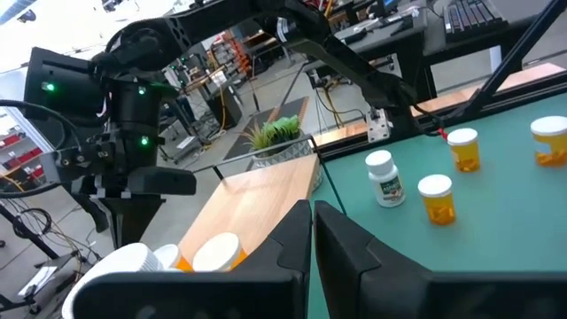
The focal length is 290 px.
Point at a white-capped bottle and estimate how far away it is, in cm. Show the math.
Pixel: (383, 169)
Endpoints: (376, 152), (394, 206)
Span in the image = sqrt((394 - 376)^2 + (206 - 152)^2) = 57 px
Actual span: about 10.0 cm
Distance from the camera = focal length * actual span / span in the image = 290 * 10.0 / 57 = 50.9 cm
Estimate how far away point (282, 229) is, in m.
0.08
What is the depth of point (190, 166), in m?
3.81
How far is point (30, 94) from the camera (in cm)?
28.5
